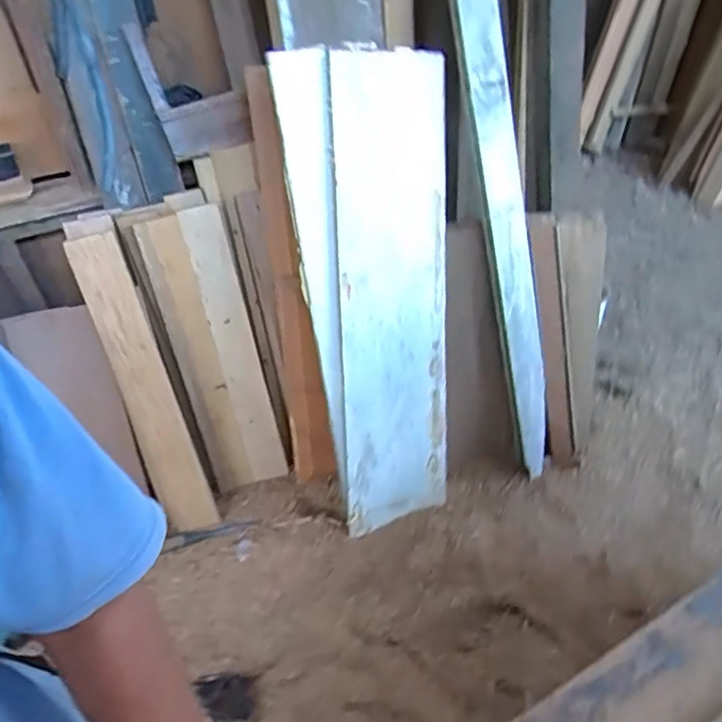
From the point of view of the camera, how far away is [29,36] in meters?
1.198

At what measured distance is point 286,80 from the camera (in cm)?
109.5

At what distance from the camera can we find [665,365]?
78.27 inches

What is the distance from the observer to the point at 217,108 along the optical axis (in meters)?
1.358

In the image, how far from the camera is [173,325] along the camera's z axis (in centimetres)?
140.1

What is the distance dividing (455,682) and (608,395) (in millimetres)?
1072

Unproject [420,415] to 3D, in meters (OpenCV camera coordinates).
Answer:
(0.155, 0.141, 1.479)

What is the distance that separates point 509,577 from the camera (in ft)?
4.780

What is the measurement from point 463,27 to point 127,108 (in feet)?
2.499

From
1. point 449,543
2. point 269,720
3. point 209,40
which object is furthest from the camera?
point 449,543

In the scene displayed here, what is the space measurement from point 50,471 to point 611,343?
2.074 m

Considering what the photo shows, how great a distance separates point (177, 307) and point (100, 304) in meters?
0.169

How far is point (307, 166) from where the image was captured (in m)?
1.160

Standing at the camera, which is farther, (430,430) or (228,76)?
(430,430)

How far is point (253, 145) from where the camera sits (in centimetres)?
135.9

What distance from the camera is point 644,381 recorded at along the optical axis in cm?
196.8

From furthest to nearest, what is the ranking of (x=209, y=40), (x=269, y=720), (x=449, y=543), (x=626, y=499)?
(x=626, y=499) > (x=449, y=543) > (x=209, y=40) > (x=269, y=720)

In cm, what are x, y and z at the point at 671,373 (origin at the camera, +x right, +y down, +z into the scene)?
(107.7, 4.4, 197.7)

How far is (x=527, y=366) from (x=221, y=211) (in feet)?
2.911

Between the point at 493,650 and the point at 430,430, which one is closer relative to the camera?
the point at 493,650

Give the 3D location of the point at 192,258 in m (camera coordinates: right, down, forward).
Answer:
(-0.402, -0.245, 1.367)

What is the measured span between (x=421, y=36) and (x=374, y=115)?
0.783 ft

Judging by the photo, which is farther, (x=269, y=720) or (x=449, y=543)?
(x=449, y=543)
